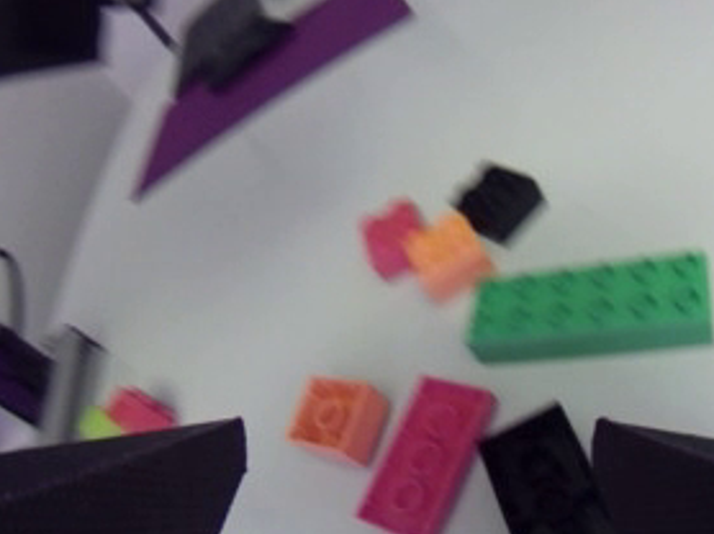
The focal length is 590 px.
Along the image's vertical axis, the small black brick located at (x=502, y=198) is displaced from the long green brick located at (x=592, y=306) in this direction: up.
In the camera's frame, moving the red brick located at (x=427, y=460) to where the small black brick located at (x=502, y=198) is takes 35 mm to the right, 105 mm up and 59 mm forward.
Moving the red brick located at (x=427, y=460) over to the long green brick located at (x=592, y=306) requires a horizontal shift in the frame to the right.
